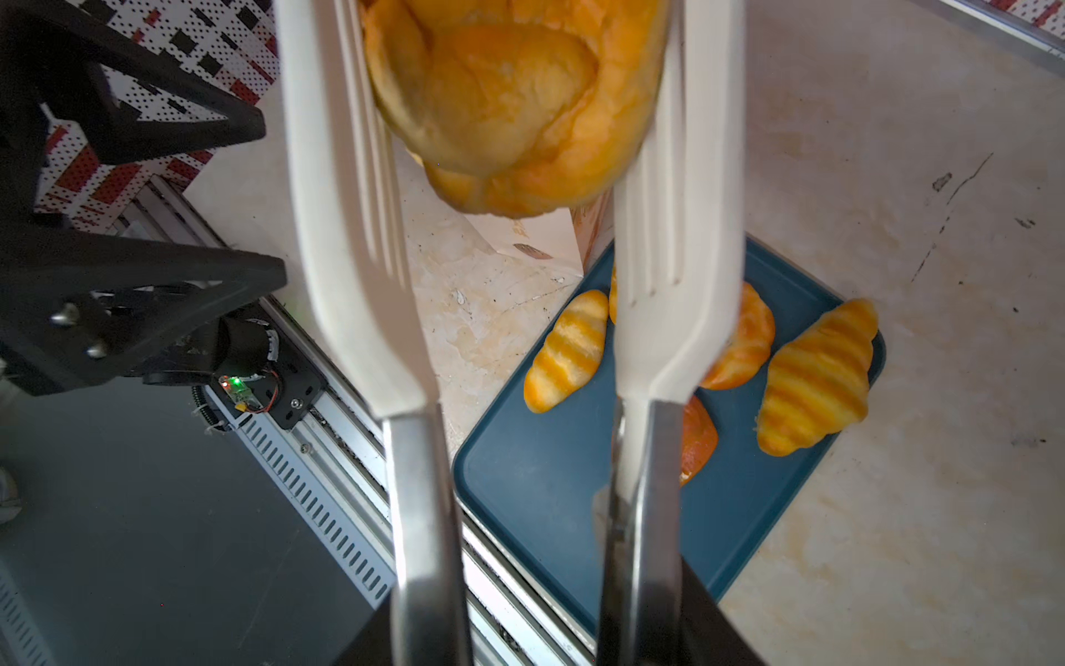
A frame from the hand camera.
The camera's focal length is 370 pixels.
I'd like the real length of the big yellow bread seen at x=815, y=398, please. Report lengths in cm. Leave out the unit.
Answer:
11.3
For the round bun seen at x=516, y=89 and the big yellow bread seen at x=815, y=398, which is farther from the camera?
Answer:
big yellow bread
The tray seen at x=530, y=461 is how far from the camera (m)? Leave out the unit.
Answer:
0.389
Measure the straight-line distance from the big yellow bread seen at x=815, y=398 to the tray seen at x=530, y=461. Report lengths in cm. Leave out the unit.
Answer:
26.3
